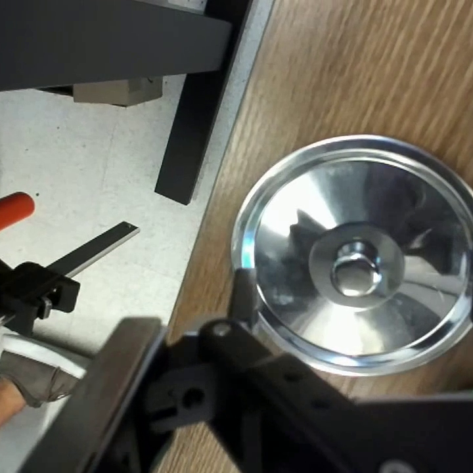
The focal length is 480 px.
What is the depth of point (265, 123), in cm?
17.5
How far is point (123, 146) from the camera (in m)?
1.002
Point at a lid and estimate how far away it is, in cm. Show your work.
Location: (363, 235)
Edge pixels: (316, 142), (416, 365)
Span in the image = √((416 - 316)² + (365 - 142)²) = 244 px
Physical span ≈ 9.8 cm
Distance from the camera = focal length · physical span / span in the image = 480 · 9.8 / 244 = 19.3 cm
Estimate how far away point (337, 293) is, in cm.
18.8
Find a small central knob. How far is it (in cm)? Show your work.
Location: (355, 274)
Edge pixels: (349, 242), (360, 296)
Span in the image = √((360 - 349)² + (296 - 242)²) = 55 px
Physical span ≈ 2.1 cm
Distance from the camera = focal length · physical span / span in the image = 480 · 2.1 / 55 = 18.3 cm
